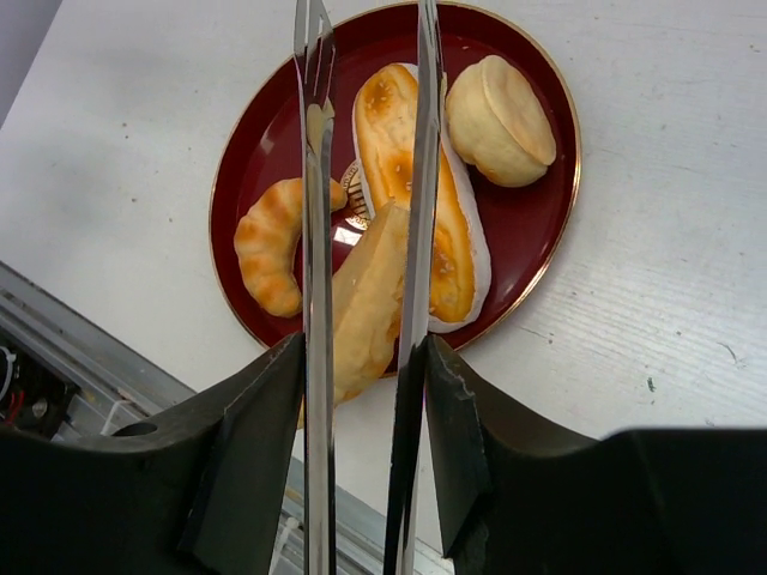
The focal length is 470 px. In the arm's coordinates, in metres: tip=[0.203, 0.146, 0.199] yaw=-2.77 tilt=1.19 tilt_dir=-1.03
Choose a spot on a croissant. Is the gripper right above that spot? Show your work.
Croissant: pixel (267, 234)
Where the gripper would land: (485, 388)
Offset right in the image ≈ -0.154 m
Offset up in the image ≈ 0.118 m
Image right, in the arm's axes = (cos(yaw), sin(yaw)) = (cos(-2.77), sin(-2.77)) = (-0.932, -0.363)
Image up, in the arm's axes = (-sin(yaw), cos(yaw)) = (0.363, -0.932)
Move = offset right × image right + offset up × image up = -0.154 × (-0.932, -0.363) + 0.118 × (0.363, -0.932) = (0.186, -0.054) m
New position = tip + move = (0.203, 0.146) + (0.186, -0.054) = (0.389, 0.092) m
Length of the move = √(0.186² + (-0.054)²) = 0.194 m
Lined up (within 0.02 m)? 0.194 ≥ 0.02, so no
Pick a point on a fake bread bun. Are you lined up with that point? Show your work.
Fake bread bun: pixel (499, 126)
Where the gripper would land: (485, 388)
Offset right in the image ≈ 0.032 m
Offset up in the image ≈ 0.142 m
Image right, in the arm's axes = (cos(yaw), sin(yaw)) = (cos(-2.77), sin(-2.77)) = (-0.932, -0.363)
Image up, in the arm's axes = (-sin(yaw), cos(yaw)) = (0.363, -0.932)
Move = offset right × image right + offset up × image up = 0.032 × (-0.932, -0.363) + 0.142 × (0.363, -0.932) = (0.022, -0.144) m
New position = tip + move = (0.203, 0.146) + (0.022, -0.144) = (0.225, 0.002) m
Length of the move = √(0.022² + (-0.144)²) = 0.146 m
Lined up (within 0.02 m)? 0.146 ≥ 0.02, so no
